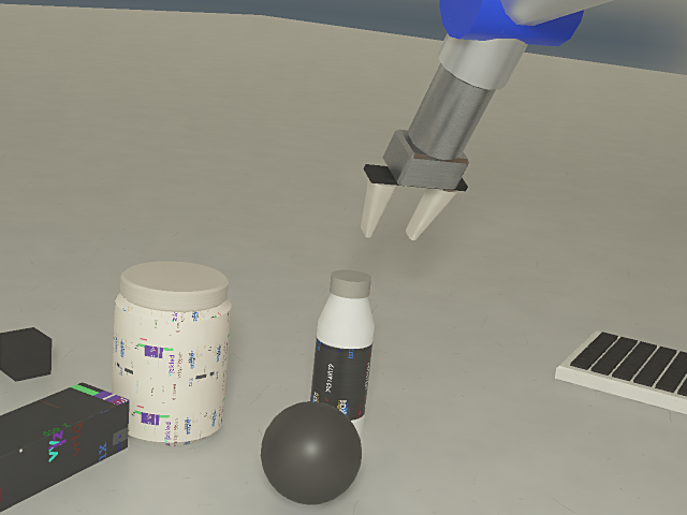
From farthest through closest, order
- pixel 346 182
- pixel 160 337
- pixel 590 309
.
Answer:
pixel 346 182 > pixel 590 309 > pixel 160 337

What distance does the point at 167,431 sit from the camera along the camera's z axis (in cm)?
72.7

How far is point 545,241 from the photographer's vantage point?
4.763ft

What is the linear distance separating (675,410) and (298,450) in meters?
0.40

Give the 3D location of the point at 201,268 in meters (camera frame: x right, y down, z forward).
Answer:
(-0.106, 0.008, 0.762)

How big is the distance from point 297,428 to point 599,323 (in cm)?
55.7

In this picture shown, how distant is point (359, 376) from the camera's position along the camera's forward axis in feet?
2.52

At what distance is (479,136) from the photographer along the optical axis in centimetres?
238.2

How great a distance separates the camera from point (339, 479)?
65.2 cm

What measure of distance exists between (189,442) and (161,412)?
0.112 feet

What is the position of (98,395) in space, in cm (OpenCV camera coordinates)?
(-17.2, 9.7, 71.7)

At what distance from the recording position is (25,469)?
63.9 cm

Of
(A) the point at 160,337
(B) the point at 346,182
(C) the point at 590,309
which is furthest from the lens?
(B) the point at 346,182

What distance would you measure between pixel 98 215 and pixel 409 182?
2.031 ft

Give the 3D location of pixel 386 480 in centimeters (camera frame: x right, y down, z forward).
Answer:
(3.0, 15.6, 72.2)

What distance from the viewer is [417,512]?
683 mm

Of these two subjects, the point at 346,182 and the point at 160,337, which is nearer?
the point at 160,337

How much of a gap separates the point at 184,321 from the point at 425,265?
1.980 feet

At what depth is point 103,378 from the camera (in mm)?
841

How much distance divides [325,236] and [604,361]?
500 millimetres

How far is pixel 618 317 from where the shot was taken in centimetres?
114.5
